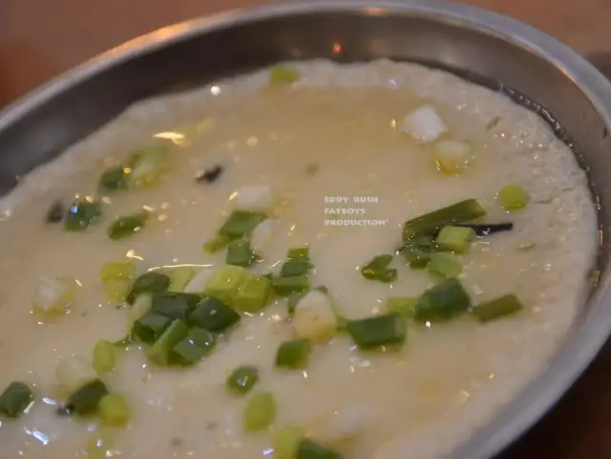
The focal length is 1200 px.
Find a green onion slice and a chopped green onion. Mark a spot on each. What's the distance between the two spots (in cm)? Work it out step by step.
Green onion slice: pixel (380, 270), depth ≈ 30.2 cm
Chopped green onion: pixel (442, 219), depth ≈ 31.0 cm
Offset across the image ≈ 2.1 cm
Depth offset = 31.0 − 30.2 = 0.8 cm
Straight-line distance = √(offset across the image² + depth offset²) = √(2.1² + 0.8²) = 2.2 cm
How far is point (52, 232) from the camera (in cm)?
34.1
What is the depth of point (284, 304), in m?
0.302
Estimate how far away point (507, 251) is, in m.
0.302
